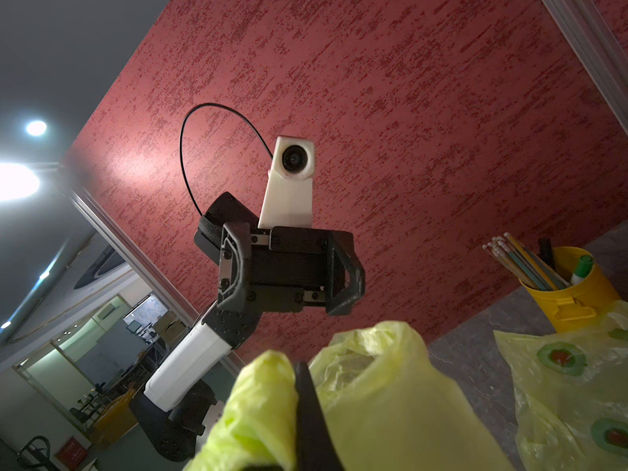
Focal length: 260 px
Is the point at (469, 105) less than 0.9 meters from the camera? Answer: yep
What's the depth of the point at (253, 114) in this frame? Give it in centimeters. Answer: 58.4 centimeters
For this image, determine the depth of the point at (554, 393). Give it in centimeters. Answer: 41.8 centimeters
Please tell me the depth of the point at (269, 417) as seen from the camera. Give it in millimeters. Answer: 68 millimeters
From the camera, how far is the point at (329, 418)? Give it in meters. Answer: 0.088 meters
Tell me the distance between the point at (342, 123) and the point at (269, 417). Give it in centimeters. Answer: 59.0 centimeters
